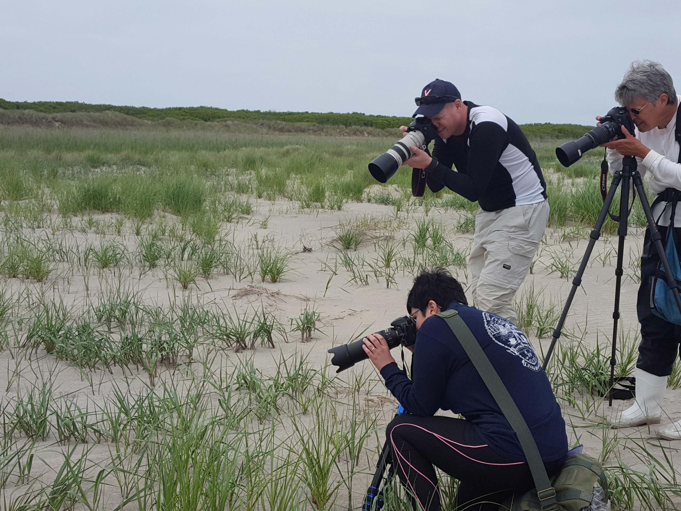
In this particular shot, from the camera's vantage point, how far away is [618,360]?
3.74 metres

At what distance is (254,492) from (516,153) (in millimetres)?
2211

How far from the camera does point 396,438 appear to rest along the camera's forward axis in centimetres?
236

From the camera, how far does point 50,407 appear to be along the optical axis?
3.23m

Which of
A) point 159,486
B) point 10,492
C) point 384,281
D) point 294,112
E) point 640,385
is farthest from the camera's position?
point 294,112

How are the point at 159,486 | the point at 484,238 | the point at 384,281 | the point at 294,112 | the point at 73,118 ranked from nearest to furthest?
the point at 159,486 < the point at 484,238 < the point at 384,281 < the point at 73,118 < the point at 294,112

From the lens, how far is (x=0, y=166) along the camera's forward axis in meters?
12.0

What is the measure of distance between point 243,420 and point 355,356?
2.99 feet

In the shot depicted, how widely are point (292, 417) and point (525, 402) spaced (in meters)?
1.02

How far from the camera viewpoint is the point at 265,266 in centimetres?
602

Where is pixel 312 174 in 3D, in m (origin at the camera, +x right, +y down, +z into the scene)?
(-0.54, -1.57, 12.75)

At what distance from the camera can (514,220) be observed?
354 centimetres

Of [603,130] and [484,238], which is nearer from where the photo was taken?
[603,130]

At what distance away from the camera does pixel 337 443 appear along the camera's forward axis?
2.76 m

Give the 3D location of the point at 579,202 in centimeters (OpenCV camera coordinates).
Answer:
(318, -71, 850)

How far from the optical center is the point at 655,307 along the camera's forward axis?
9.50ft

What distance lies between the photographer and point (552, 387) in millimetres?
3389

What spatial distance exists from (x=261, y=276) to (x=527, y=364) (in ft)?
13.3

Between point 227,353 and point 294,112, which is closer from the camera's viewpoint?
point 227,353

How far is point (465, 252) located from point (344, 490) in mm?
4542

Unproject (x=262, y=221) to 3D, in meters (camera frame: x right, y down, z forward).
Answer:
(-1.02, -0.45, 8.66)

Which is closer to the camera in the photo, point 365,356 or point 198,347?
point 365,356

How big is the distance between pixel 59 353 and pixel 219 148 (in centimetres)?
1750
